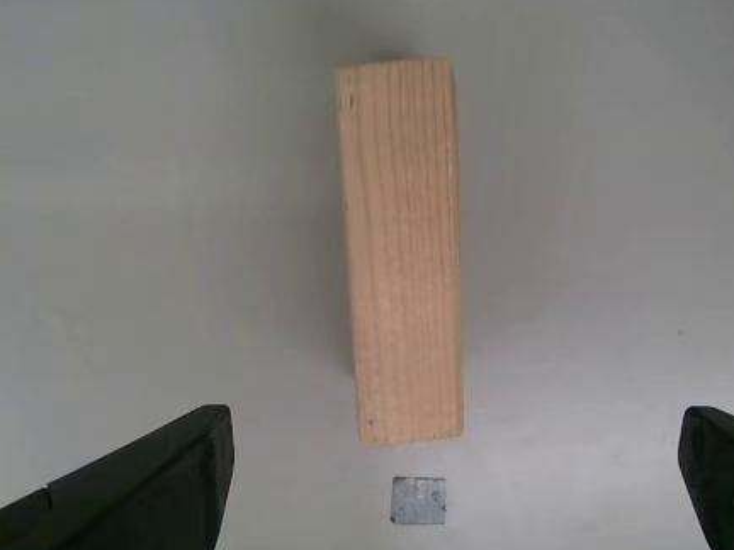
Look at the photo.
As the crow flies, the surface at 338,525 to the surface at 34,92 is 21.7 cm.
The distance from the camera to the surface at 665,102 comes out to 26.4 cm.
A straight line from the surface at 313,384 to the surface at 644,123 would be 17.2 cm long.
Measured from the camera, the surface at 34,92 is 26.0 cm away.
In the real scene, the surface at 505,447 and the surface at 665,102 are separated by 15.8 cm, point to point.
Seen from the camera, the surface at 313,384 lies at a depth of 28.4 cm.
